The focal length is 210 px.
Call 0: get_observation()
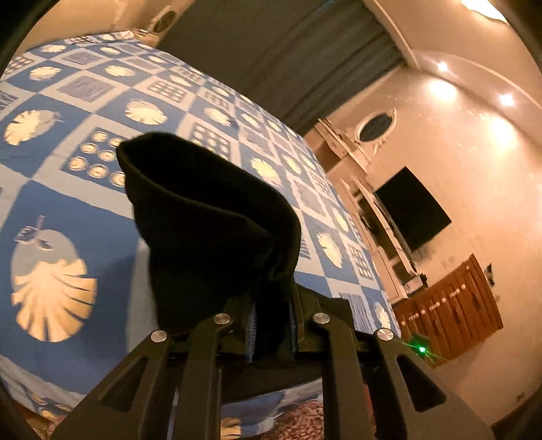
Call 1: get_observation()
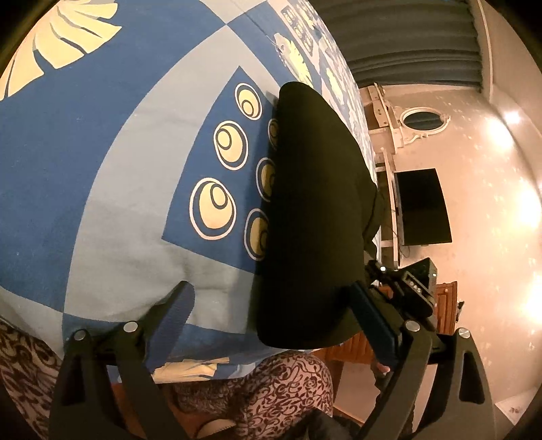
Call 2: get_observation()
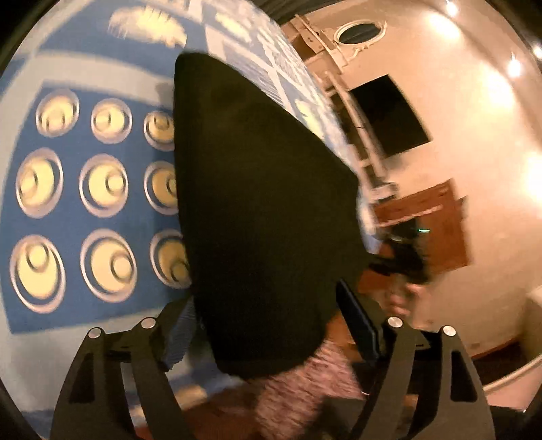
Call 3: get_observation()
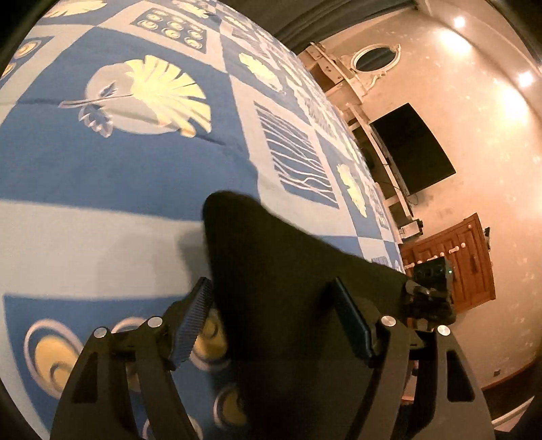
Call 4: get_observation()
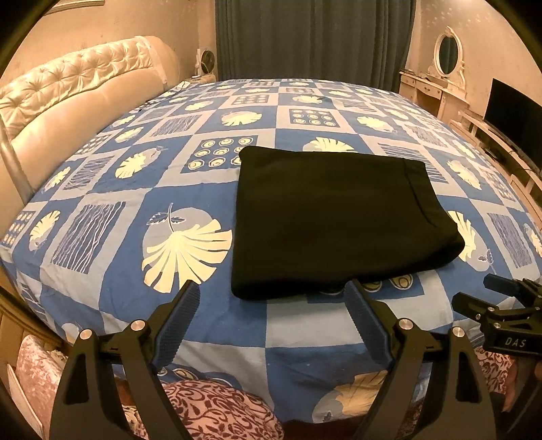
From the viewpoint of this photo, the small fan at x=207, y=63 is 185 centimetres away.
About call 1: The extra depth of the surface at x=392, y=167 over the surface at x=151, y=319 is 203 centimetres.
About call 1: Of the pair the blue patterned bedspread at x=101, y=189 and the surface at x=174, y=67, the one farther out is the surface at x=174, y=67.
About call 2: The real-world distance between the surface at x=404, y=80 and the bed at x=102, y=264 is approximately 268 centimetres.
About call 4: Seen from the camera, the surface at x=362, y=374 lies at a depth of 13 centimetres.
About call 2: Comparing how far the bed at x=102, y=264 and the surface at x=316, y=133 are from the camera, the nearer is the bed at x=102, y=264.
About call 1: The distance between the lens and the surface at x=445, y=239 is 141 centimetres.
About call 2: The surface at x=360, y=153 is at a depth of 164 centimetres.
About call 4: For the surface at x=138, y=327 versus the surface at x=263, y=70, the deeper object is the surface at x=263, y=70.
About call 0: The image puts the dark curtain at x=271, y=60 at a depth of 215 centimetres.
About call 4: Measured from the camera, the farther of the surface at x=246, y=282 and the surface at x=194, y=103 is the surface at x=194, y=103.
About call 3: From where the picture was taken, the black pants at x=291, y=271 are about 11 centimetres away.
